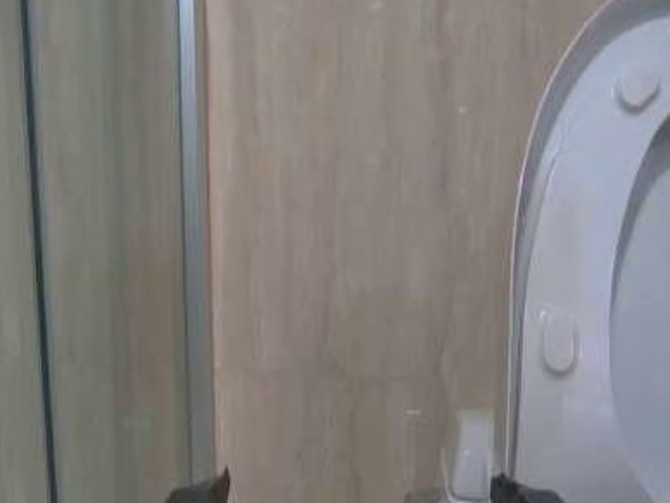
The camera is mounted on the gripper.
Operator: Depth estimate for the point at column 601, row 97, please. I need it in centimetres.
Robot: Around 57 centimetres.
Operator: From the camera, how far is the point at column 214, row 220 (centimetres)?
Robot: Around 92 centimetres.
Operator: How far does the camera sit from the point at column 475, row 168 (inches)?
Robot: Around 34 inches.
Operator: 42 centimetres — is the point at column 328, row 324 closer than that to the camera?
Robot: No.
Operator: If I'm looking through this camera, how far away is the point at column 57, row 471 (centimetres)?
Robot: Around 51 centimetres.
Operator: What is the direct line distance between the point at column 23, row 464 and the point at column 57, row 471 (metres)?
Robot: Around 0.03 metres.
